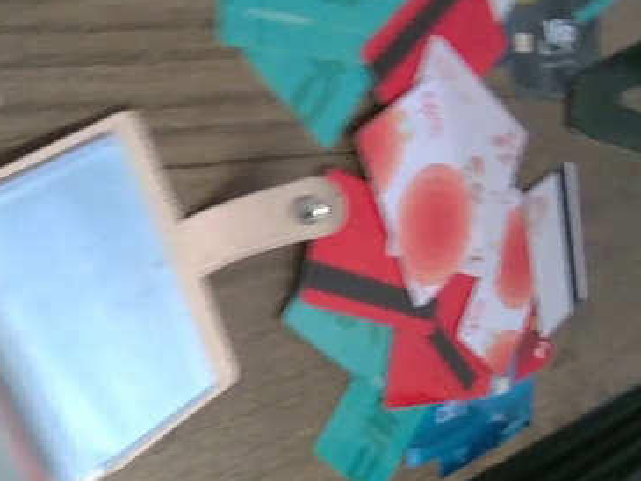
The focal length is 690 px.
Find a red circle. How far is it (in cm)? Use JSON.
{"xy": [436, 206], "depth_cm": 30.5}
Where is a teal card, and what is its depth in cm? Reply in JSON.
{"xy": [357, 344], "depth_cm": 29.3}
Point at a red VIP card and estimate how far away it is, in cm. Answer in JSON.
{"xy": [452, 7], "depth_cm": 29.7}
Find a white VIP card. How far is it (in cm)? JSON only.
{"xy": [557, 253], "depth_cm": 38.2}
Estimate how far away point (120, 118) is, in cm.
21.5
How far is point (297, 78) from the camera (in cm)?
25.4
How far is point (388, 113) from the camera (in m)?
0.28
